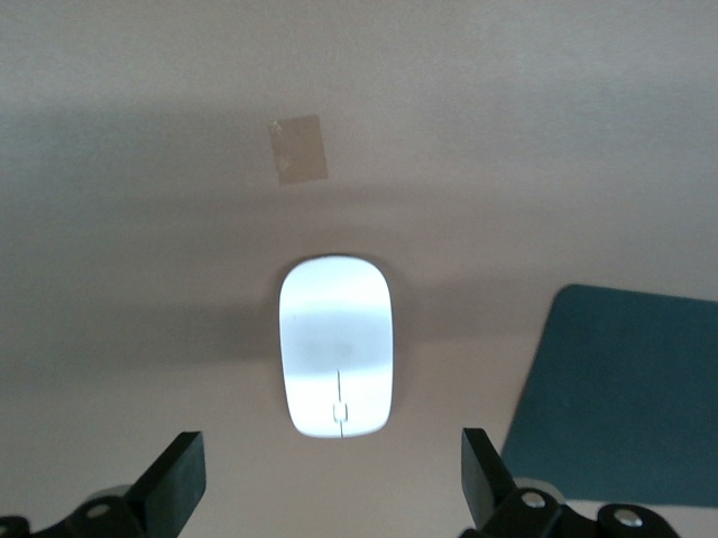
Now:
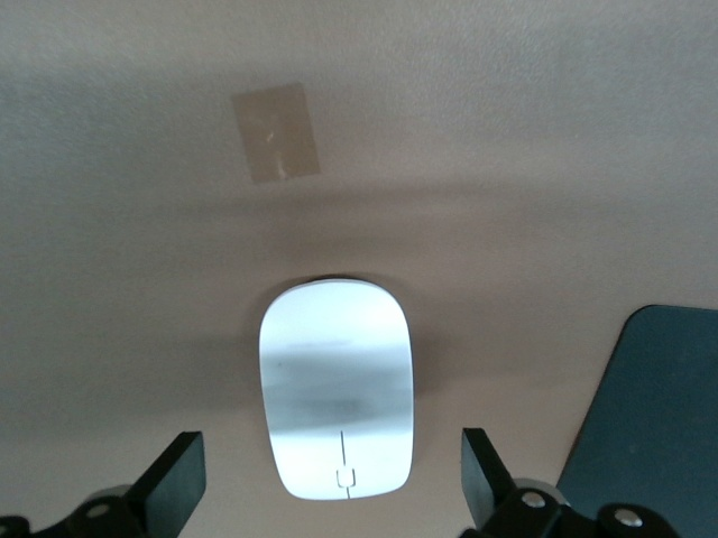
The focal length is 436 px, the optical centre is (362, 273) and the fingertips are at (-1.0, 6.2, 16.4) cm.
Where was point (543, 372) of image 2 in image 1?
[494, 336]
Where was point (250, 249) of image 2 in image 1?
[274, 232]
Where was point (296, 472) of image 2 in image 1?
[302, 404]
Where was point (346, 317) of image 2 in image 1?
[344, 285]
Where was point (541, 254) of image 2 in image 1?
[489, 243]
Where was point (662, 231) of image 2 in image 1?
[577, 228]
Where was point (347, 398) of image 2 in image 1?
[344, 343]
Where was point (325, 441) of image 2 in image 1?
[326, 378]
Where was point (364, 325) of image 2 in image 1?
[357, 291]
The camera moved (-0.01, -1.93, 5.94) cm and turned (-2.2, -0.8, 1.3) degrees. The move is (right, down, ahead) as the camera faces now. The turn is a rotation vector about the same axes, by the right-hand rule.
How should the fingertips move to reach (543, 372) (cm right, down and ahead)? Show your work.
In image 1: (494, 336)
Lens distortion: small
Corrected for the turn = (494, 336) rotated by (2.2, 0.8, -1.3) degrees = (501, 316)
Parallax in y = 316 - 372 = -56 px
Pixels from centre = 316 - 273 = 43 px
Depth = (focal length * move down - pixels from centre * move ahead) / parallax = (436 * (-1.93) - 43 * 5.94) / (-56) = (-841.48 - 255.42) / (-56) = -1096.9 / (-56) = 19.6 cm
Right of the camera = (x - centre x) * depth / focal length = (543 - 362) * 19.6 / 436 = 8.1 cm
Down from the camera = (y - centre y) * depth / focal length = (372 - 273) * 19.6 / 436 = 4.5 cm
From the fingertips = (right, down, depth) - fingertips = (8.1, 4.5, 19.6) - (-1.0, 6.2, 16.4) = (9.1, -1.7, 3.2) cm
Between the fingers? no
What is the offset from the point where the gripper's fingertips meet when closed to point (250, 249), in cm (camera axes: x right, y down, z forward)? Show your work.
In image 1: (274, 232)
Lens distortion: small
Corrected for the turn = (274, 232) rotated by (2.2, 0.8, -1.3) degrees = (279, 217)
Parallax in y = 217 - 249 = -32 px
Pixels from centre = 217 - 273 = -56 px
Depth = (focal length * move down - pixels from centre * move ahead) / parallax = (436 * (-1.93) - (-56) * 5.94) / (-32) = (-841.48 - (-332.64)) / (-32) = -508.84 / (-32) = 15.9 cm
Right of the camera = (x - centre x) * depth / focal length = (250 - 362) * 15.9 / 436 = -4.1 cm
Down from the camera = (y - centre y) * depth / focal length = (249 - 273) * 15.9 / 436 = -0.9 cm
From the fingertips = (right, down, depth) - fingertips = (-4.1, -0.9, 15.9) - (-1.0, 6.2, 16.4) = (-3.1, -7.1, -0.5) cm
Between the fingers? no
